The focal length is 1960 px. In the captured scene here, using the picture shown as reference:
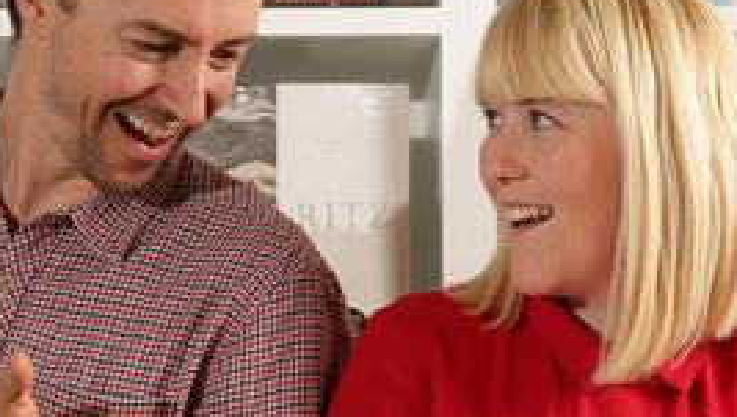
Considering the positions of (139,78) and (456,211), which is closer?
(139,78)

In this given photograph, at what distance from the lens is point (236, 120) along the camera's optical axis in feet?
7.31

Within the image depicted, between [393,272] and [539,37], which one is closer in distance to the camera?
[539,37]

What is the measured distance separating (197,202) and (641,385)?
406 millimetres

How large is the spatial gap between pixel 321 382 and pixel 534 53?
0.31 meters

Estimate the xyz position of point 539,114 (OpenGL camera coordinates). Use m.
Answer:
(0.13, 0.07, -1.55)

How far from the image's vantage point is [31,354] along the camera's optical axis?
62.2 inches

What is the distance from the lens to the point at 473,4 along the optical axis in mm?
2203

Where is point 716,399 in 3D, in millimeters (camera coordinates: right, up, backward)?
(270, -148, -1528)

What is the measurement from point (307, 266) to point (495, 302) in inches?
6.2

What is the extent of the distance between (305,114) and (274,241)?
0.60 metres

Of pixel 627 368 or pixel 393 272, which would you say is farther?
pixel 393 272

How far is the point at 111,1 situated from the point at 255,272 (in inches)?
9.8

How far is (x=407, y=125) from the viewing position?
87.7 inches

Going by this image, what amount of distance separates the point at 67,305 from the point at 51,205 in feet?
0.35

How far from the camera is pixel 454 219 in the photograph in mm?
2180

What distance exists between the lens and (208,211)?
5.41 ft

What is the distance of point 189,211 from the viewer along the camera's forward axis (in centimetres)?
165

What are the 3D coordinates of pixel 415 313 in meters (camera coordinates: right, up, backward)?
(0.04, -0.08, -1.57)

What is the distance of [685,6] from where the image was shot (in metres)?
1.55

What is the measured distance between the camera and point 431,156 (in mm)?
2467
